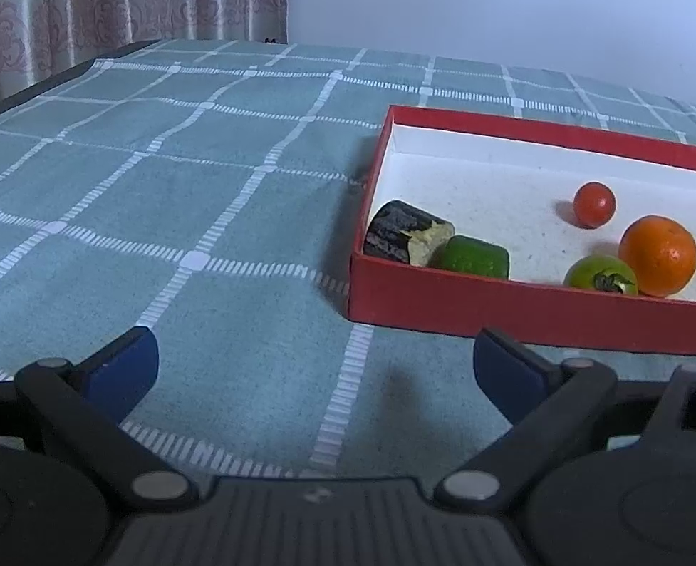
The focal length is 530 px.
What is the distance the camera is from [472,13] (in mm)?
1044

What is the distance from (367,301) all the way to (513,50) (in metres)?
1.045

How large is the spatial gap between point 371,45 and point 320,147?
0.949 m

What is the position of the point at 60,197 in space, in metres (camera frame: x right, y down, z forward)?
(-0.177, -0.048, 0.290)

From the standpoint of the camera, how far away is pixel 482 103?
0.471 m

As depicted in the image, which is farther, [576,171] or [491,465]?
[576,171]

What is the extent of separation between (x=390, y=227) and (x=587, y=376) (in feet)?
0.469

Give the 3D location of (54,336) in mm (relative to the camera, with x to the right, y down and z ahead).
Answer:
(-121, 26, 198)

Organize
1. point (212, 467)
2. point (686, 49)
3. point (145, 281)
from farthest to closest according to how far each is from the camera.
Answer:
point (686, 49), point (145, 281), point (212, 467)

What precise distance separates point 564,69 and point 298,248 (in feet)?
3.308

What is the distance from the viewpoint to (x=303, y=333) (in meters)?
0.218

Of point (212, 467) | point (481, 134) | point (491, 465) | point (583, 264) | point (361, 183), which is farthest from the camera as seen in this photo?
point (481, 134)

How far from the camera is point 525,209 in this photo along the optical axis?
12.15 inches

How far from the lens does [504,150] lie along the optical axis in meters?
0.353

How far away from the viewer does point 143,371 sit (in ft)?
0.420

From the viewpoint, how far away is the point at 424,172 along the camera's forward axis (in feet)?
1.117

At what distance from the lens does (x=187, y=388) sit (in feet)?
0.614

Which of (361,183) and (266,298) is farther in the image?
(361,183)

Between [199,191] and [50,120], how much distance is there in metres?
0.207

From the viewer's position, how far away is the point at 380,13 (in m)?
1.135

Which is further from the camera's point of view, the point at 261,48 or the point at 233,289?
the point at 261,48

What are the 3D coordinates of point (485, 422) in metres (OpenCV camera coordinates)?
(0.050, 0.052, 0.185)

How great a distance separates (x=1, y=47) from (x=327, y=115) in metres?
0.661
